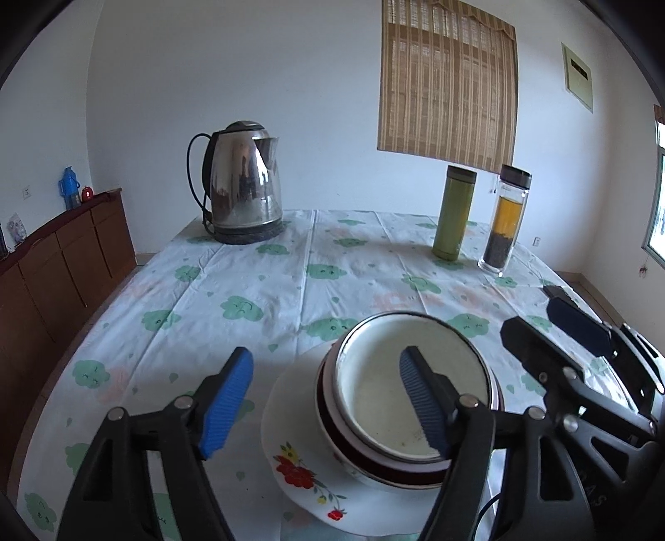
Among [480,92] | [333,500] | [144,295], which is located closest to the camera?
[333,500]

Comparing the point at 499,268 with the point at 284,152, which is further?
the point at 284,152

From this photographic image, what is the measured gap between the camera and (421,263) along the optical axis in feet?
1.465

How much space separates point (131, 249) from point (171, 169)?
2.944 feet

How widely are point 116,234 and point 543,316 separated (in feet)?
8.483

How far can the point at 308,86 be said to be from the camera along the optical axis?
4.194 ft

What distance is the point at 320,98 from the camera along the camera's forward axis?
1.326 meters

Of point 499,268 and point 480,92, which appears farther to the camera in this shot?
point 480,92

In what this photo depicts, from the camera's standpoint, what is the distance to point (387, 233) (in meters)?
0.560

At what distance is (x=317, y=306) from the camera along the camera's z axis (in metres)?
0.334

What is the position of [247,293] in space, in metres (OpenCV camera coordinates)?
(-0.112, 0.012, 0.352)

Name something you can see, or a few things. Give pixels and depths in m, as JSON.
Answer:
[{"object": "table", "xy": [291, 291], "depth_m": 0.358}]

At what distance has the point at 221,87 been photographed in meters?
1.228

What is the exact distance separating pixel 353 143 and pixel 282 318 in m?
1.568

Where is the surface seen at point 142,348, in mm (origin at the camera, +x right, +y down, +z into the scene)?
(-225, 79, 246)

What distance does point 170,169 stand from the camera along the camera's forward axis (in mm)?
1531

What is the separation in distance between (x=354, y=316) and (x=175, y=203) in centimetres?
195.5

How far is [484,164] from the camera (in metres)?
1.535
